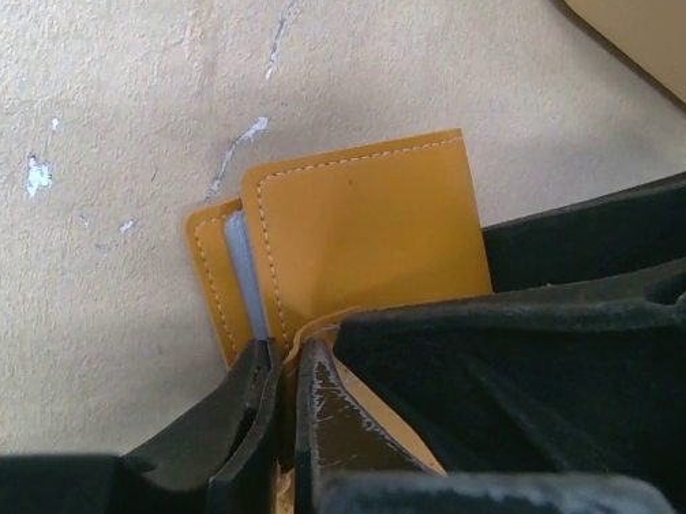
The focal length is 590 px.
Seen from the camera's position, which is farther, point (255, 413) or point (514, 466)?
point (514, 466)

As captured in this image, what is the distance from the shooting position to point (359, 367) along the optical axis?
138 millimetres

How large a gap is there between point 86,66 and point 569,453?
0.130 m

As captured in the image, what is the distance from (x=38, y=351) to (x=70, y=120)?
0.055 metres

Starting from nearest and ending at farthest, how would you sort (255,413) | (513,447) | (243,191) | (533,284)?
1. (255,413)
2. (513,447)
3. (243,191)
4. (533,284)

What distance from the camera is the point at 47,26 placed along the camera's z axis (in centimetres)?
12.7

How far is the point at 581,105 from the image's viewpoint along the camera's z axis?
208 mm

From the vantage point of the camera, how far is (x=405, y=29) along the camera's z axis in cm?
17.0

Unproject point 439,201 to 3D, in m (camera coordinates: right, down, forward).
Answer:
(0.026, -0.015, 0.158)

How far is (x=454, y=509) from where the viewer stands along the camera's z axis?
0.031 m

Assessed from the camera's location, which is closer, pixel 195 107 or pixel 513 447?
pixel 513 447

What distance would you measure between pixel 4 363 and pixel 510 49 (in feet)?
0.560

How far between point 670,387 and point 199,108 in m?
0.117

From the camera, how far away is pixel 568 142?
0.207m

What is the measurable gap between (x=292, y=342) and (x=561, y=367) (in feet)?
0.216

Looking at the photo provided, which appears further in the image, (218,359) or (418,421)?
(218,359)

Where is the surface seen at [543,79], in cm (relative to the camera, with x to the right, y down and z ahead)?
(6.7, -5.9, 19.8)

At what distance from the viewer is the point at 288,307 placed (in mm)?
146

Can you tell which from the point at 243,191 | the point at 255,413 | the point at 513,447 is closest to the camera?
the point at 255,413

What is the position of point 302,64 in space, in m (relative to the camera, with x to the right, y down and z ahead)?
(-0.011, -0.052, 0.157)

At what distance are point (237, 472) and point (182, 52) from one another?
11.0 centimetres

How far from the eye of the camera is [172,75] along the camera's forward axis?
0.141 metres

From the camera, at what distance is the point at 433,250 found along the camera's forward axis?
0.521 feet
